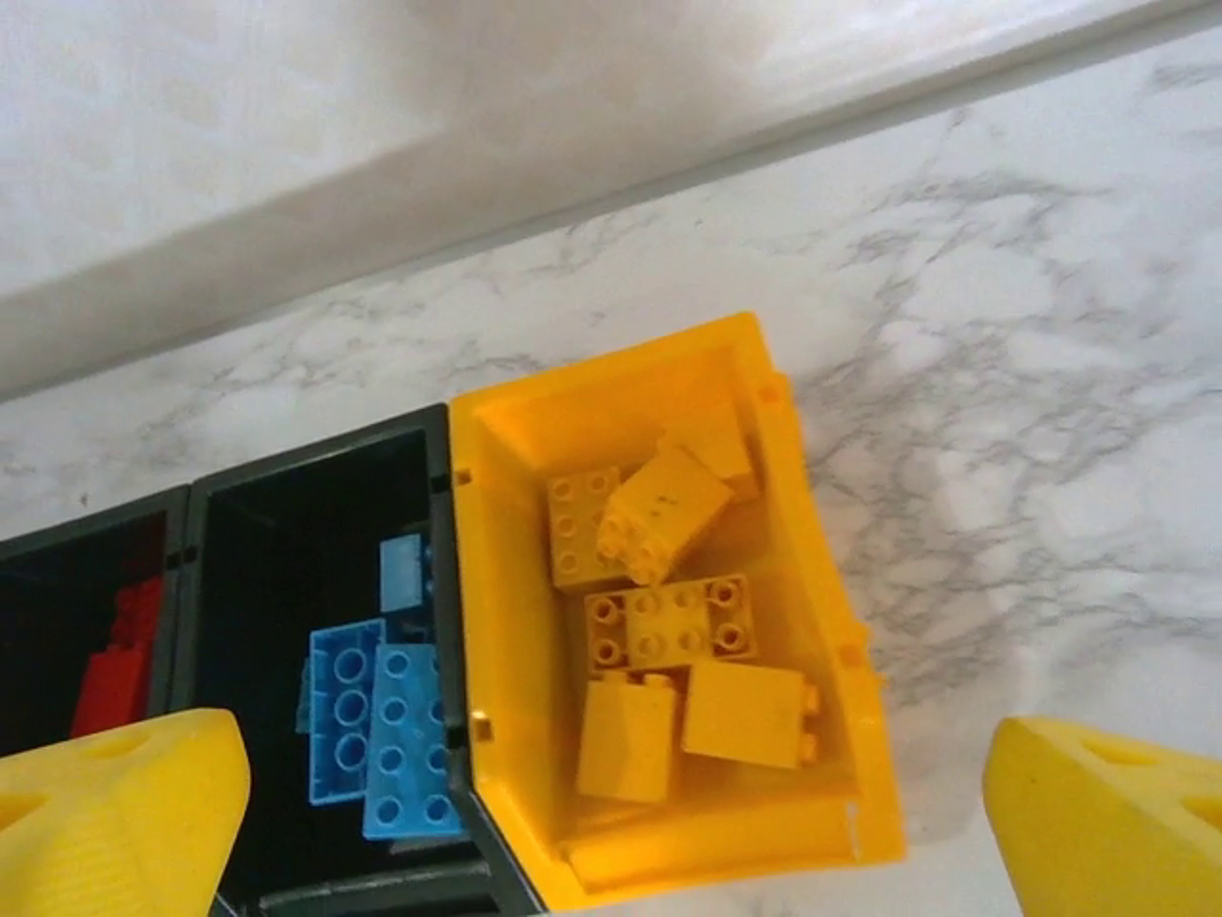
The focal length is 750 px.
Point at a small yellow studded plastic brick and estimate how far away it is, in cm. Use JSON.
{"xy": [749, 715], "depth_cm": 25.6}
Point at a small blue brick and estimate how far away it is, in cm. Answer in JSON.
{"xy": [340, 650], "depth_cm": 29.8}
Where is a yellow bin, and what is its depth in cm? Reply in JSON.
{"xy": [736, 820], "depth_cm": 23.5}
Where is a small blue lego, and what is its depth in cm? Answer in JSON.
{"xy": [405, 554], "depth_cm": 31.9}
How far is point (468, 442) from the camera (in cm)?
27.9
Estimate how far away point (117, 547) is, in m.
0.334
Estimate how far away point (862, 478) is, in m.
0.310
